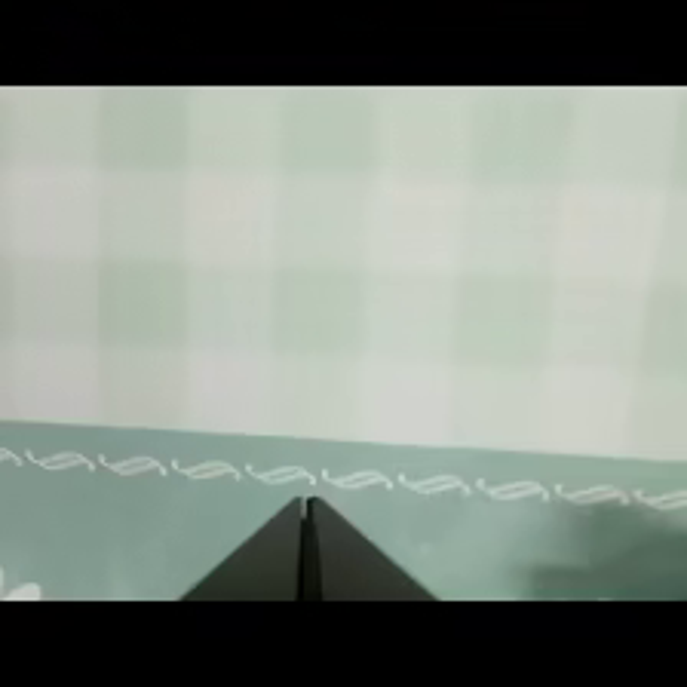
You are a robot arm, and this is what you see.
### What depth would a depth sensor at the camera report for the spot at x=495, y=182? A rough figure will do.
It's roughly 12 inches from the lens.

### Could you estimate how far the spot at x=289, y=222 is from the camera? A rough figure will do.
I'd say 13 inches.

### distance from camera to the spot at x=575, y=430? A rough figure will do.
Its depth is about 13 inches.

